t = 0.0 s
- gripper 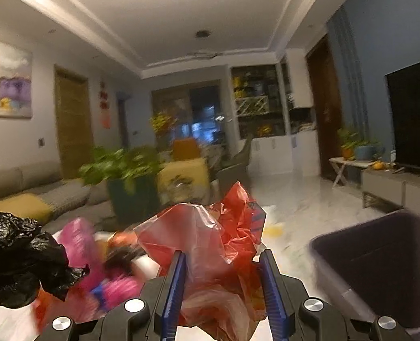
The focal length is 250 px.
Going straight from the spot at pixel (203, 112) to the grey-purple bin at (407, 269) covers 4.97 m.
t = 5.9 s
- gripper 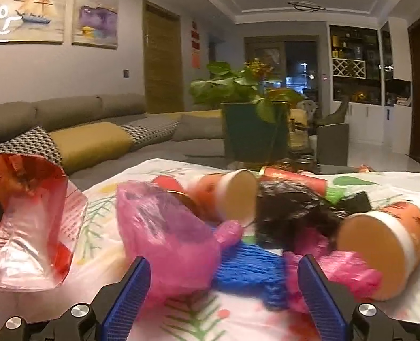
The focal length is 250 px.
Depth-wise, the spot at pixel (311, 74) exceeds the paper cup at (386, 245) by 4.16 m.
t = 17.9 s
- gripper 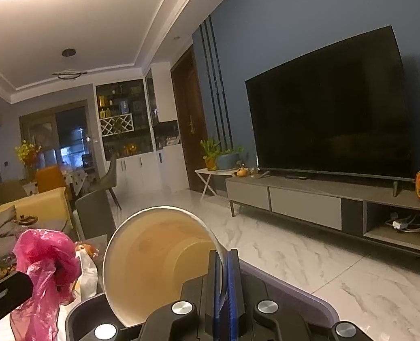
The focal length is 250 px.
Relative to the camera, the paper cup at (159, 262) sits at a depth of 0.14 m.
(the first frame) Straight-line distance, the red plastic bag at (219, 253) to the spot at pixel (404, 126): 2.16 m.
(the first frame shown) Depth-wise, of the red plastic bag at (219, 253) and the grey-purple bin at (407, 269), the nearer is the red plastic bag.
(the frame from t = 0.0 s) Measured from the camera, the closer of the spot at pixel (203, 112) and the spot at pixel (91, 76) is the spot at pixel (91, 76).
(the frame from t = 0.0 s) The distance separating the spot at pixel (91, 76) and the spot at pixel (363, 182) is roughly 3.97 m.
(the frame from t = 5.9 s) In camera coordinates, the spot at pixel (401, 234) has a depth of 0.13 m.
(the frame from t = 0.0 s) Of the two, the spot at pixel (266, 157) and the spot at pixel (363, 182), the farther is the spot at pixel (266, 157).
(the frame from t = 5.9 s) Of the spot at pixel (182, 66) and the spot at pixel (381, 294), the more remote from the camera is the spot at pixel (182, 66).
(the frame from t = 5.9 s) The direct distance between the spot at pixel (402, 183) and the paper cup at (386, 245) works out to 0.32 m.
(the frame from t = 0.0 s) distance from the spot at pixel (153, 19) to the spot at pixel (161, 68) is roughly 1.89 m
